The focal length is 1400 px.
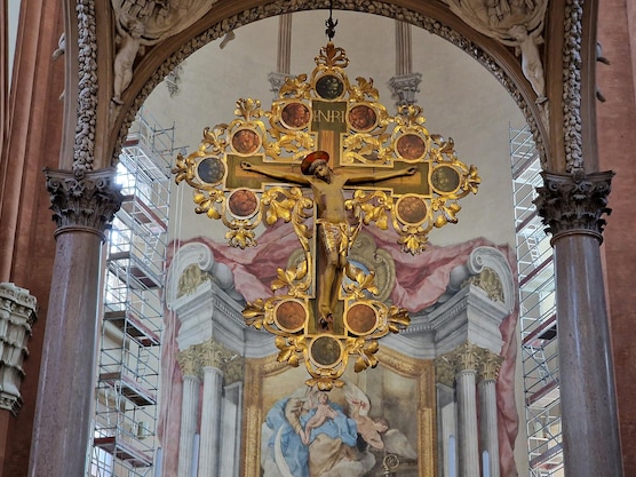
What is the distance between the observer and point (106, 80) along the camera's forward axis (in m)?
10.4

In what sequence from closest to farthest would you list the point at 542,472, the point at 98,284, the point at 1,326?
the point at 98,284, the point at 1,326, the point at 542,472

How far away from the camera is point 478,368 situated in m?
15.4

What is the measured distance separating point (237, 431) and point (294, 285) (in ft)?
18.4

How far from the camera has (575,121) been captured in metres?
10.1

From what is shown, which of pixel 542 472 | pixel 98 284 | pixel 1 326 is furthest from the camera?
pixel 542 472

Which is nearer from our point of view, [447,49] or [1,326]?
[1,326]

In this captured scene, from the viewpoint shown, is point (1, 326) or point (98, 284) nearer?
point (98, 284)

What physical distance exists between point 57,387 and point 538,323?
7.48 m

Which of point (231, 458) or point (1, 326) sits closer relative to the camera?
point (1, 326)

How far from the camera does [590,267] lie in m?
9.52

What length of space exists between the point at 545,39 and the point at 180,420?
682cm

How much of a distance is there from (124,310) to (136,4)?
5092 millimetres

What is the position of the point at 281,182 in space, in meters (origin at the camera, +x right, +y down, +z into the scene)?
(-0.27, -0.42, 10.54)

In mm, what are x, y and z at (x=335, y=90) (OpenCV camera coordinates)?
(137, -1140, 10812)

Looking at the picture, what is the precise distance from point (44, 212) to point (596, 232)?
508cm

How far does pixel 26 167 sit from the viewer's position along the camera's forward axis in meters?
12.3

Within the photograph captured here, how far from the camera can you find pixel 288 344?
1011 centimetres

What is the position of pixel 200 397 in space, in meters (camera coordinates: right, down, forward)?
(-1.29, 1.75, 15.45)

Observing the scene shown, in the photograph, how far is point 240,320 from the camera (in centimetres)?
1596

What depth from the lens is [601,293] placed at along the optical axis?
31.0 feet

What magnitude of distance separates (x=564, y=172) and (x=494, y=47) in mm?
1321

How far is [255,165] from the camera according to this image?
10.5m
